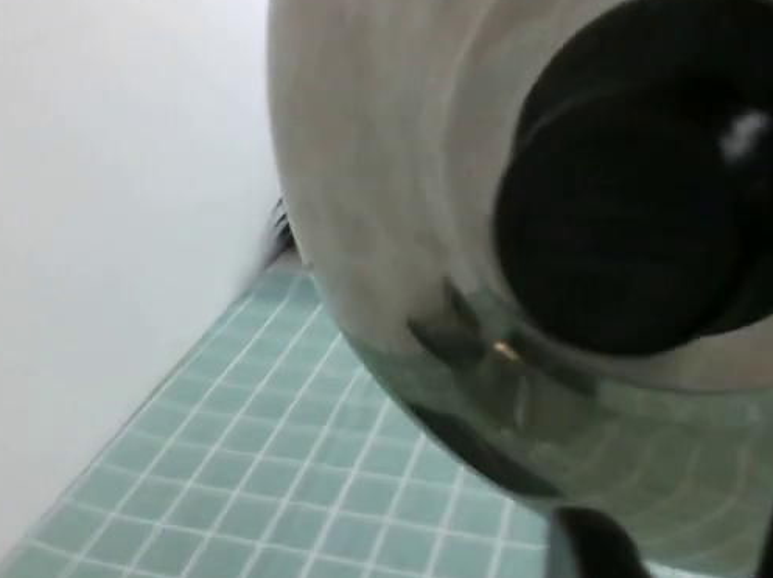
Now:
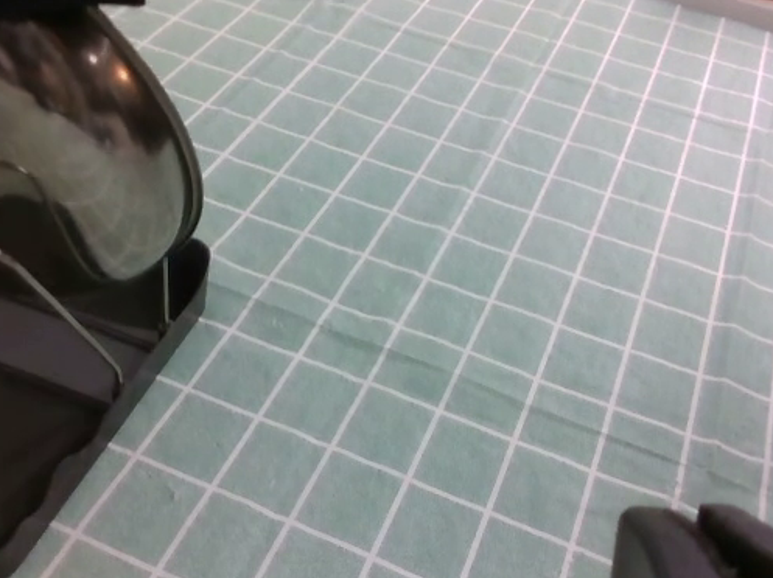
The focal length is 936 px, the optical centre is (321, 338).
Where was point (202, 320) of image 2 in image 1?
out of view
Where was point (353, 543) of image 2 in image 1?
out of view
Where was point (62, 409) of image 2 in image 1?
out of view
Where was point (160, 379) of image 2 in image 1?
out of view
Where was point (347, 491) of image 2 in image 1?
out of view
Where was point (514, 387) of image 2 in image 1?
out of view
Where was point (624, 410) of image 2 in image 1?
out of view
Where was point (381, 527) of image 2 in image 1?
out of view
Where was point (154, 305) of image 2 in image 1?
out of view
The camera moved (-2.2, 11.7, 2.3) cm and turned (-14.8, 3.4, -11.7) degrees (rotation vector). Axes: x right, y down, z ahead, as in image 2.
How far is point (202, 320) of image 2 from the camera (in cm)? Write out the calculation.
Match in image 1: out of view, so can't triangulate
Depth ≈ 49.9 cm
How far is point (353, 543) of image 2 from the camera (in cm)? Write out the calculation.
Match in image 1: out of view, so can't triangulate
Depth ≈ 40.9 cm
